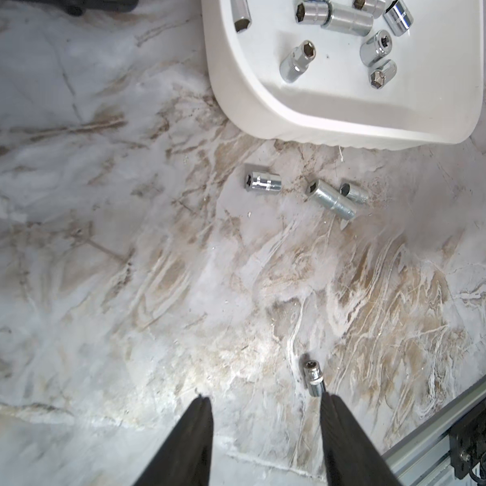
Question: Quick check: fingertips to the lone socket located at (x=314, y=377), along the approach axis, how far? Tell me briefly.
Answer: Roughly 10.2 centimetres.

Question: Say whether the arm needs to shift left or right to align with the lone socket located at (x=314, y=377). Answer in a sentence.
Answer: That's right.

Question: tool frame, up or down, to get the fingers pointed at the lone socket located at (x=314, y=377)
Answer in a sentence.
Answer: Move the gripper down.

